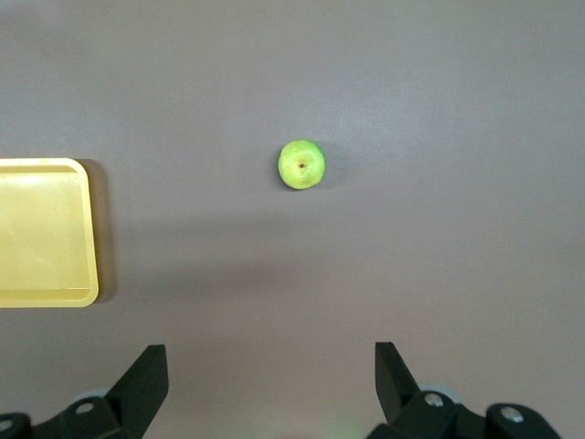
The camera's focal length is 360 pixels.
How far does the camera sit from pixel column 67, row 280? I need it in millimeters. Digits only.
645

what is distance of pixel column 22, row 168 to the camera
I need it in millimeters. Digits only.
604

What's the distance from my viewpoint to the tray at pixel column 46, row 229? I need it in millimeters. Digits only.
631

From the viewpoint of this shot, is pixel column 163, row 130 under 2000 mm away? Yes or no?
Yes

Distance of pixel column 424, row 204 from the lens? I need it in millimeters. Digits only.
614

Using depth, how far is pixel column 67, row 280 from pixel column 231, row 382? I need it in millimeters. Digits only.
361

